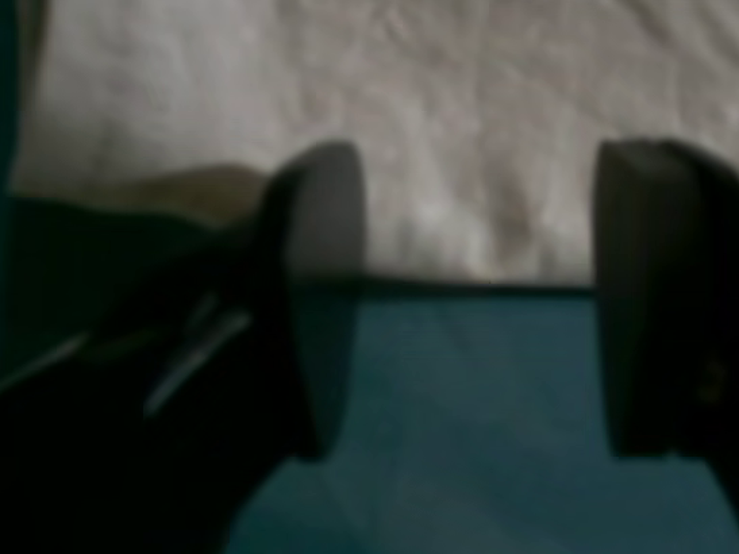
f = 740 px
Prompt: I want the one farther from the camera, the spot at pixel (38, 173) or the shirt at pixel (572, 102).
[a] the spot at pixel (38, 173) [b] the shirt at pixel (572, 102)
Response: b

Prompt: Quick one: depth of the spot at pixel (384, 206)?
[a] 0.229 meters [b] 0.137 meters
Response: b

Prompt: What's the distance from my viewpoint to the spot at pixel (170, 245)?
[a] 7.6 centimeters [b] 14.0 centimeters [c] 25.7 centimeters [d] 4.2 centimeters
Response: b

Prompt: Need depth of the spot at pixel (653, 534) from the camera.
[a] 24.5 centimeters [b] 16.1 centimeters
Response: b

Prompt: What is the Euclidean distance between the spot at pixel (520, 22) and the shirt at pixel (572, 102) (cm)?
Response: 2.0 centimeters

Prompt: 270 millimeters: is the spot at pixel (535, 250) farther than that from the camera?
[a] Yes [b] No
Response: b

